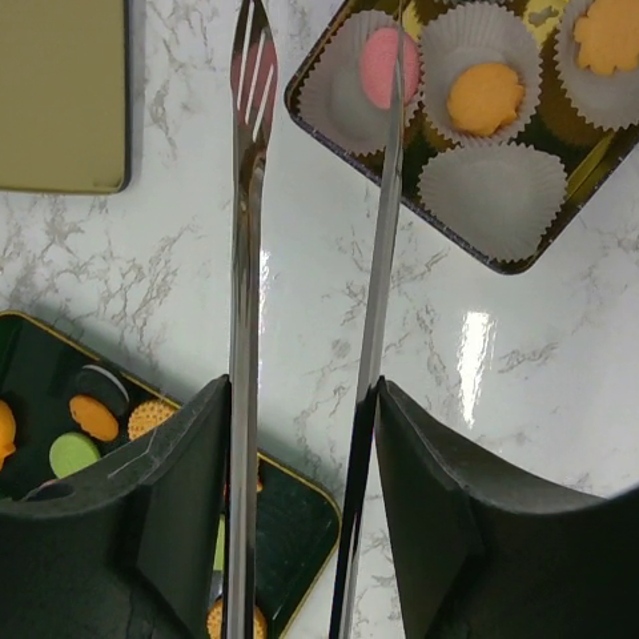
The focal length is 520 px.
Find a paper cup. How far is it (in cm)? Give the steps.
Position in the image: (498, 196)
Opposite edges: (434, 158), (550, 222)
Apparent size = √((550 - 434)² + (222 - 158)²) = 132 px
True size ≈ 7.6 cm
Depth = focal length · true size / apparent size = 520 · 7.6 / 132 = 29.9 cm
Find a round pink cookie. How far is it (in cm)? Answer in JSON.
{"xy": [380, 49], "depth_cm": 30.7}
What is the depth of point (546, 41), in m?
0.290
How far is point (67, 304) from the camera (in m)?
0.408
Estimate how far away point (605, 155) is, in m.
0.281
